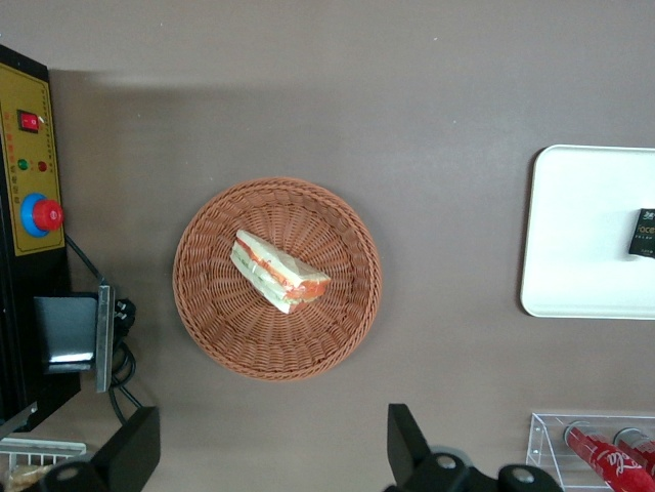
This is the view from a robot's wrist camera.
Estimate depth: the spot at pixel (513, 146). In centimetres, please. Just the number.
59.5
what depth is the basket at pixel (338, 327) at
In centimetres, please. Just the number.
59.7
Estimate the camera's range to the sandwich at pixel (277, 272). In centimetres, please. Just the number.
50.6
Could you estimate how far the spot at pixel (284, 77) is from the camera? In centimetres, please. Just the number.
57.4
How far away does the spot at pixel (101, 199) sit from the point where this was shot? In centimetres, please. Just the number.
59.1
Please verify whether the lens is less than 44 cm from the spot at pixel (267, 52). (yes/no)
no
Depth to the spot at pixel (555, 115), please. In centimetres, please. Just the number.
59.0
